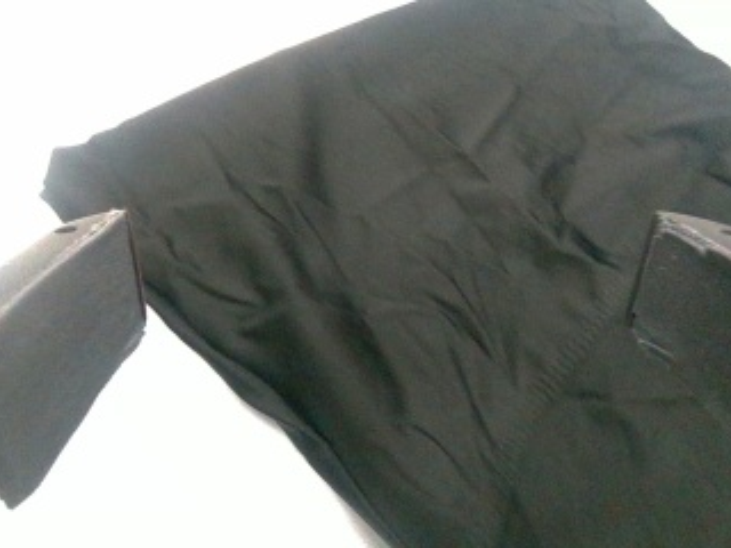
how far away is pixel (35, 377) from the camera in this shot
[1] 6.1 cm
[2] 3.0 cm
[1] 6.1 cm
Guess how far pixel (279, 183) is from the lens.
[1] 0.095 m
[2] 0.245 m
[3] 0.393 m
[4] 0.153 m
[4] 0.153 m
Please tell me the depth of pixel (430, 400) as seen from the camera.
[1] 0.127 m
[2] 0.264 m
[1] 0.127 m
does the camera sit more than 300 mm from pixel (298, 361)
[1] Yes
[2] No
[2] No
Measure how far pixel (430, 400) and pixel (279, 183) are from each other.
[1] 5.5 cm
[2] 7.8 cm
[2] 7.8 cm
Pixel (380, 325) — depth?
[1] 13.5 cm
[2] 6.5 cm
[1] 13.5 cm
